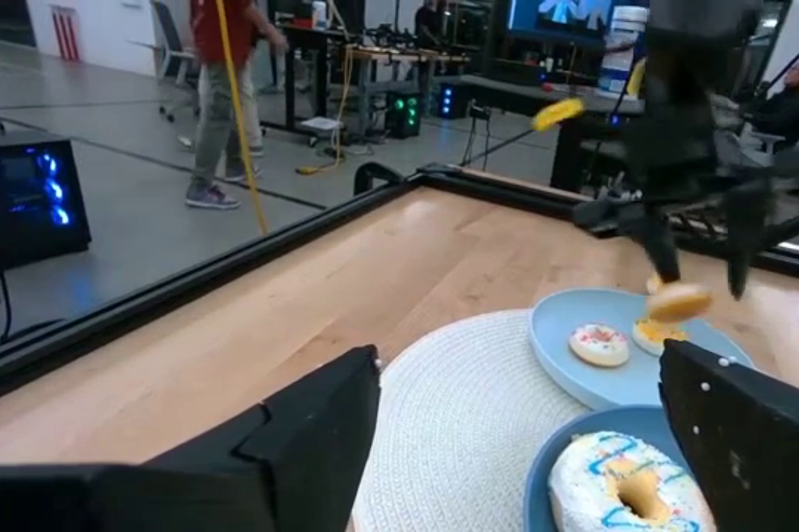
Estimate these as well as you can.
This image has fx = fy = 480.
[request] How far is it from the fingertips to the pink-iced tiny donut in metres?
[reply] 0.30
